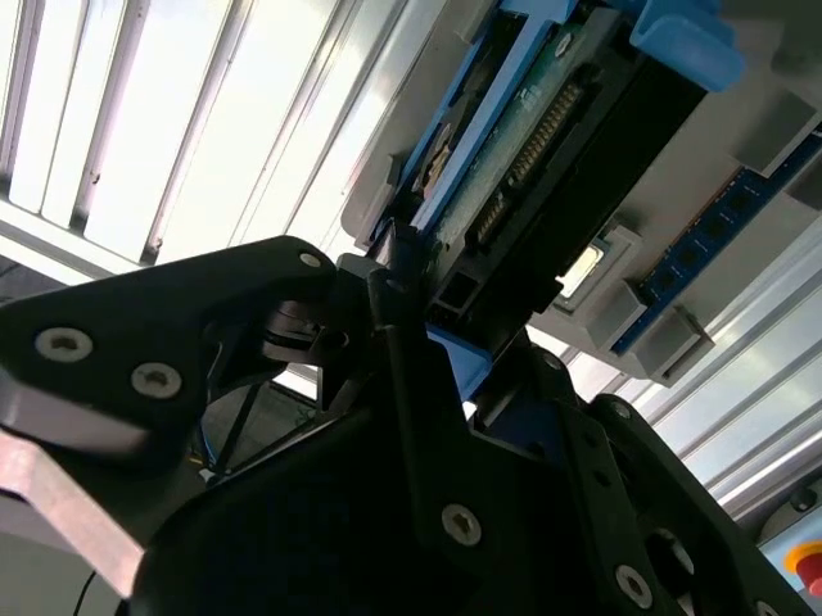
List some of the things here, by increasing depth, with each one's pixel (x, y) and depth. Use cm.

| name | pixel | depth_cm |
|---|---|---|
| blue plastic bracket | [689, 37] | 7.8 |
| blue plastic bracket | [470, 365] | 11.5 |
| blue plastic bracket | [514, 84] | 12.1 |
| blue RAM module | [748, 193] | 23.1 |

